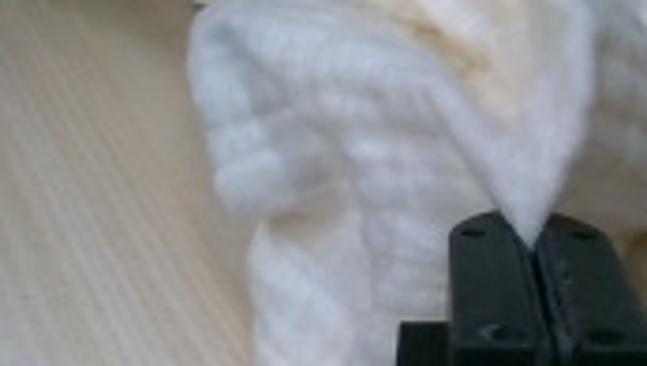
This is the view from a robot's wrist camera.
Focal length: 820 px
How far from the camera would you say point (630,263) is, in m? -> 0.151 m.
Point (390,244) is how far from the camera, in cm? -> 11.0 cm.
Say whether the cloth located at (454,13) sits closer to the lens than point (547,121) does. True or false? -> False.
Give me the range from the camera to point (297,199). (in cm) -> 13.1 cm.
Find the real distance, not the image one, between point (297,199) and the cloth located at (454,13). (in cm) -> 4.3 cm.
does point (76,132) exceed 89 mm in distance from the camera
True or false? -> True.
